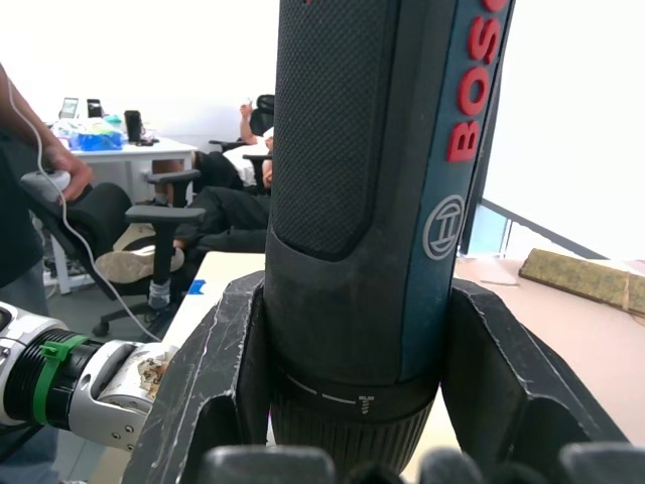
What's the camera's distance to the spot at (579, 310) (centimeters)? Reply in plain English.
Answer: The range from the camera to the spot at (579, 310) is 52.8 cm.
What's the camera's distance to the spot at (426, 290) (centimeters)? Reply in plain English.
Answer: The range from the camera to the spot at (426, 290) is 6.7 cm.
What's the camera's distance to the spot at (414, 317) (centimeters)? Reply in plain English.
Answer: The range from the camera to the spot at (414, 317) is 6.7 cm.
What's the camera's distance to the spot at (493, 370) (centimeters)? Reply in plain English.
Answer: The range from the camera to the spot at (493, 370) is 6.4 cm.
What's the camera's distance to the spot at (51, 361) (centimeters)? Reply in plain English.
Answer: The range from the camera to the spot at (51, 361) is 23.4 cm.
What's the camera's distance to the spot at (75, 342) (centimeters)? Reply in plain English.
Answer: The range from the camera to the spot at (75, 342) is 24.7 cm.
